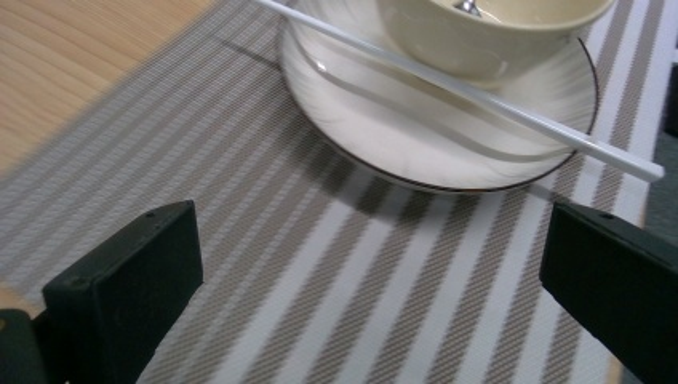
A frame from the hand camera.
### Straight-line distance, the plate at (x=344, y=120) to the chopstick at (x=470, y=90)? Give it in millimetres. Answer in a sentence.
The plate at (x=344, y=120) and the chopstick at (x=470, y=90) sit about 69 millimeters from each other.

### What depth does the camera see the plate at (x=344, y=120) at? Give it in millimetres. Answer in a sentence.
The plate at (x=344, y=120) appears at a camera distance of 196 millimeters.

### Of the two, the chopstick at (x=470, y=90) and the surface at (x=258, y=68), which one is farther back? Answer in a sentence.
For the chopstick at (x=470, y=90) versus the surface at (x=258, y=68), the deeper object is the surface at (x=258, y=68).

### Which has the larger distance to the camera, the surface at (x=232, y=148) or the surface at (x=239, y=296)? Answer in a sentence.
As for the surface at (x=232, y=148) and the surface at (x=239, y=296), the farther away is the surface at (x=232, y=148).

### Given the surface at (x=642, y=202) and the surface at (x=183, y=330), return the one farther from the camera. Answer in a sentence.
Comparing how far the surface at (x=642, y=202) and the surface at (x=183, y=330) are from the camera, the farther is the surface at (x=642, y=202).

